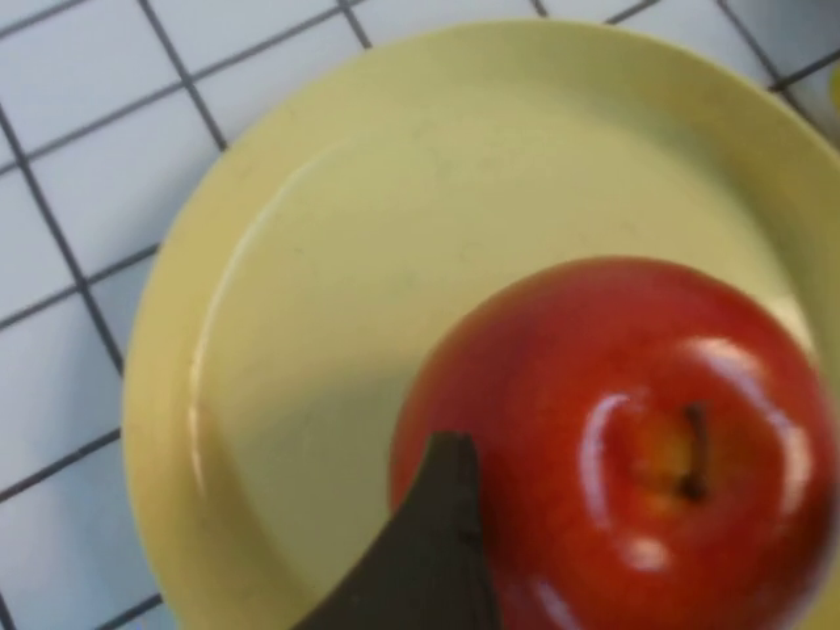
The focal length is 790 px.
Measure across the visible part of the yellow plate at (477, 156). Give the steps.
Actual span ≈ 18.0 cm
Edges: (125, 426), (814, 133)
Span in the image = √((814 − 125)² + (426 − 133)²) = 749 px
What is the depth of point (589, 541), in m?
0.097
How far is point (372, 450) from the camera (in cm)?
19.8
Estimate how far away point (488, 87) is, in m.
0.217
